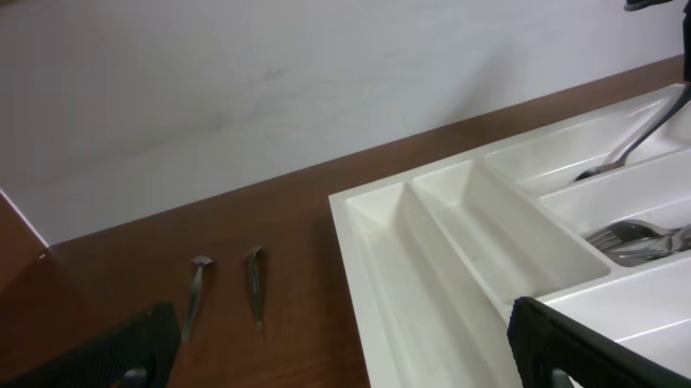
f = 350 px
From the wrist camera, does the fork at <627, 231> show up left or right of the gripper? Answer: Right, judging by the image.
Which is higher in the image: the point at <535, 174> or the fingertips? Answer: In the image, the point at <535, 174> appears higher than the fingertips.
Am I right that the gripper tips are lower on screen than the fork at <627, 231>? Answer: Yes.
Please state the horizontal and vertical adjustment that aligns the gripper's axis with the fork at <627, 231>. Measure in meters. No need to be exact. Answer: Go 0.24 meters right and 0.09 meters down.
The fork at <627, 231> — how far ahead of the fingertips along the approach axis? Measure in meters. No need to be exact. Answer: Still 0.18 meters.
